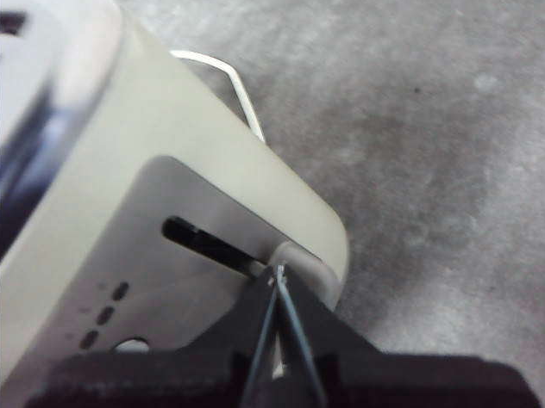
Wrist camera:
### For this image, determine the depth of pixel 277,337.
11.8 cm or so.

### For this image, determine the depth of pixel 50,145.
8.8 cm or so.

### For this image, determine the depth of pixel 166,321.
12.2 cm or so.

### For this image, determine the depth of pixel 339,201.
24.9 cm or so.

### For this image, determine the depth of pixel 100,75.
9.4 cm or so.

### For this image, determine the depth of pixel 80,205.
9.4 cm or so.

